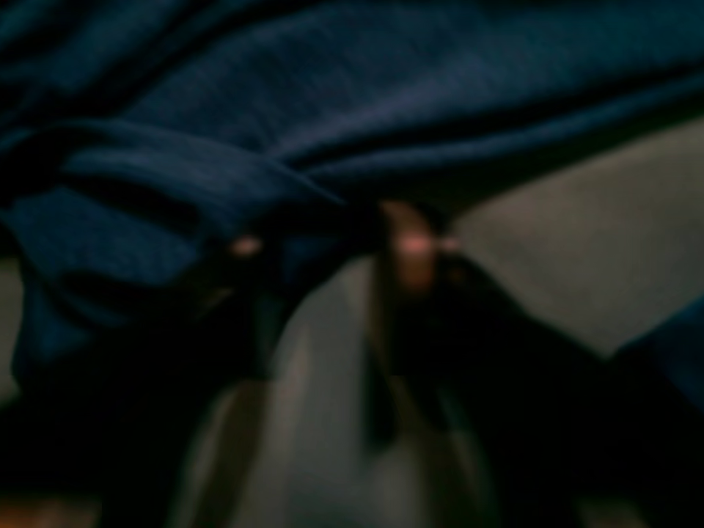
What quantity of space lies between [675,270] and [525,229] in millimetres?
31

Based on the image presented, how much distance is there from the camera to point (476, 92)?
97 millimetres

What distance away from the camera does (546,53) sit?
0.305ft

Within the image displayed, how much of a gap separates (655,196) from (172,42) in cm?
14.4

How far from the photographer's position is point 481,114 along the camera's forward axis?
0.097 metres

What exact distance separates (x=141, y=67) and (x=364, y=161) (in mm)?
90

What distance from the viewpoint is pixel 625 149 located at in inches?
3.55

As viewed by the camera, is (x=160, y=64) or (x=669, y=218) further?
(x=160, y=64)

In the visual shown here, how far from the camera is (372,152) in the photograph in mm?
104

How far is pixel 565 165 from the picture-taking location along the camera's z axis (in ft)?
0.307

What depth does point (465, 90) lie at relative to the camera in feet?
0.321

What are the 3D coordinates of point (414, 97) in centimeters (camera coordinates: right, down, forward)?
(1.6, -4.2, 10.1)

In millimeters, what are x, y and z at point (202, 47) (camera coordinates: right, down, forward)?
(-47, -68, 124)

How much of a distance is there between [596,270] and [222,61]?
0.379ft

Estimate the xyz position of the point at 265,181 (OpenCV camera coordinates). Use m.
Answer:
(-0.023, -0.022, 0.106)

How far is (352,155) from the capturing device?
105mm

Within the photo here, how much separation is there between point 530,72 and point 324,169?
54 millimetres

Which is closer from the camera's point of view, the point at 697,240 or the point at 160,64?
the point at 697,240

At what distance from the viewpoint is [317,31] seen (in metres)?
0.108

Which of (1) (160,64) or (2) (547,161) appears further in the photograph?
(1) (160,64)

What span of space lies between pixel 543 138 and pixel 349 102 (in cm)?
4.9
